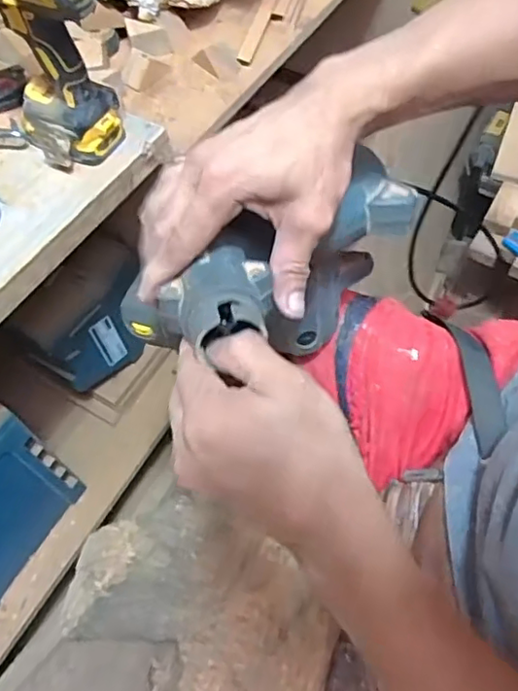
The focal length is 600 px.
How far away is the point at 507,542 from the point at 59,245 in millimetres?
473

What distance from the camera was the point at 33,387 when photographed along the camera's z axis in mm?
1070

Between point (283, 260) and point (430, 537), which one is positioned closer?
point (283, 260)

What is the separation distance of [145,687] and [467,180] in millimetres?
1183

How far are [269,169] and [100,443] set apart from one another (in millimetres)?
864

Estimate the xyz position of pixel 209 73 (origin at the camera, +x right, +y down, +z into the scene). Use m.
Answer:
(-0.074, -0.407, 0.843)

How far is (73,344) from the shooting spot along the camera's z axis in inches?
36.40

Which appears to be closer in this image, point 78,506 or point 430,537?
point 430,537

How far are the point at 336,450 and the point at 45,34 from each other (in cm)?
47.8

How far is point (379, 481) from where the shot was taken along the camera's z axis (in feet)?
1.695

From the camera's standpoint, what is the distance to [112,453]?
42.67 inches

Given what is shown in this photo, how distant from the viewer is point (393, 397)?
49.6cm

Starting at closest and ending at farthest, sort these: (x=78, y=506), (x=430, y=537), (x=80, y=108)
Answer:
(x=430, y=537)
(x=80, y=108)
(x=78, y=506)

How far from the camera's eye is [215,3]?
35.30 inches

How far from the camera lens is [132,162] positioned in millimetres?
634

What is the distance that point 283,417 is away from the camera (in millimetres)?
285

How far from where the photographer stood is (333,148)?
1.049 feet

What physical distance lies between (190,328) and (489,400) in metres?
0.264

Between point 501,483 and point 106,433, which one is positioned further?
point 106,433

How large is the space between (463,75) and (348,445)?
21.7 cm

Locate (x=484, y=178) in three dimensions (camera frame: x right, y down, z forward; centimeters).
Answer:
(53.4, -39.7, 136.0)

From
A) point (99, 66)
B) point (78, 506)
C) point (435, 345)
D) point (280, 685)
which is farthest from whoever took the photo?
point (78, 506)

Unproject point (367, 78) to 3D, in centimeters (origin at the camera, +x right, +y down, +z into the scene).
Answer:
(6.1, -15.0, 31.6)
